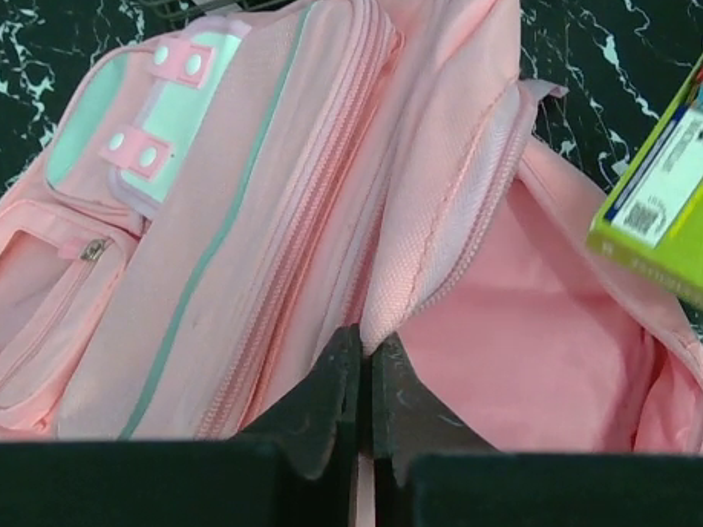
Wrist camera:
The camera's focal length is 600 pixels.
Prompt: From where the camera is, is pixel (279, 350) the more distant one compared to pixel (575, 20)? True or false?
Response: false

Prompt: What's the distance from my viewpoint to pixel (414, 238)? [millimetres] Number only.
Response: 135

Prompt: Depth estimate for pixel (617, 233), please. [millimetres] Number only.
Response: 279

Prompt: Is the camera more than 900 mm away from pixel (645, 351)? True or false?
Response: false

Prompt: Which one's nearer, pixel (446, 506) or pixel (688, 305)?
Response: pixel (446, 506)

